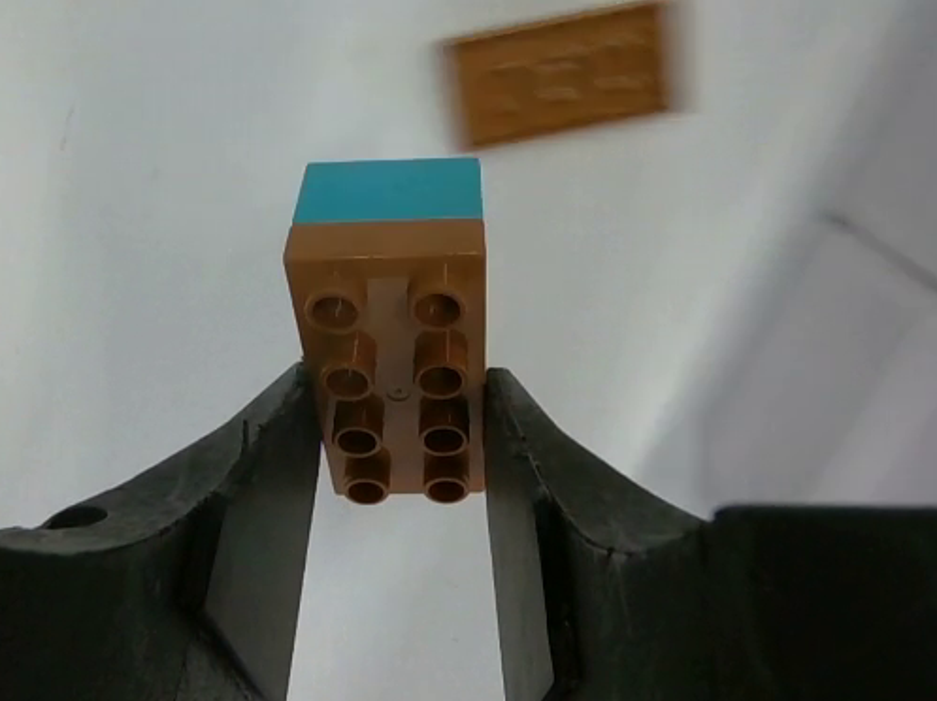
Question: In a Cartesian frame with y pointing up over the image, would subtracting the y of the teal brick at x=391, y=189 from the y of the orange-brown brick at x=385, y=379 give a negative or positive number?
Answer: negative

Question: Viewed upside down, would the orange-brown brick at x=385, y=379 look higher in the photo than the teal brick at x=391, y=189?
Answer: yes

